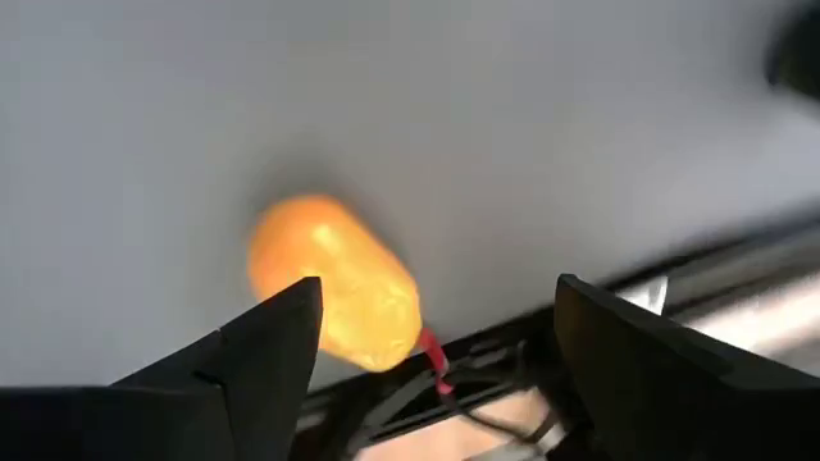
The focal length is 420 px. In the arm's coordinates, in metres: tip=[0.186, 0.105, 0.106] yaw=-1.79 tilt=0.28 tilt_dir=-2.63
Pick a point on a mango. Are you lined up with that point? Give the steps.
Mango: pixel (336, 297)
Where the gripper would land: (386, 141)
Error right in the image ≈ -0.031 m
Error up in the image ≈ -0.054 m
Image right, in the arm's axes = (cos(yaw), sin(yaw)) = (cos(-1.79), sin(-1.79)) = (-0.217, -0.976)
Image up, in the arm's axes = (-sin(yaw), cos(yaw)) = (0.976, -0.217)
Move = error right × image right + error up × image up = -0.031 × (-0.217, -0.976) + (-0.054) × (0.976, -0.217) = (-0.046, 0.042) m
Goal = tip + move = (0.186, 0.105) + (-0.046, 0.042) = (0.140, 0.147) m
Length of the move = √((-0.046)² + 0.042²) = 0.062 m
Lined up (within 0.02 m)? 0.062 ≥ 0.02, so no
